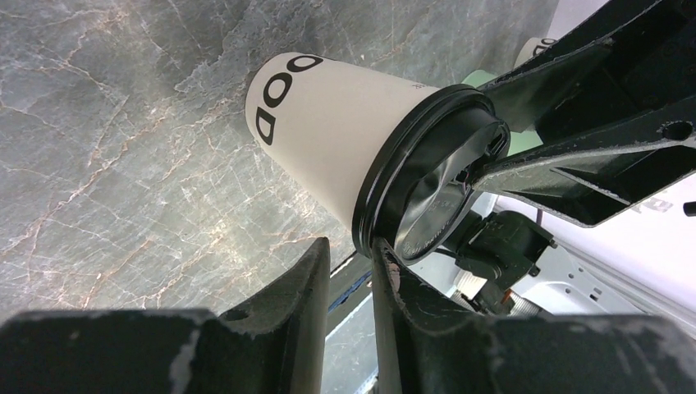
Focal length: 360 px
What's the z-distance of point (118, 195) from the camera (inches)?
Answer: Roughly 6.8 in from the viewpoint.
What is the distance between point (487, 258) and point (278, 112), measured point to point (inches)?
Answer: ~13.1 in
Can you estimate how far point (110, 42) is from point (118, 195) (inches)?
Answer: roughly 2.8 in
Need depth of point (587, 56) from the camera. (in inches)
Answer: I'd estimate 7.0 in.
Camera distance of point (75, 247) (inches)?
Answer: Its depth is about 6.7 in.
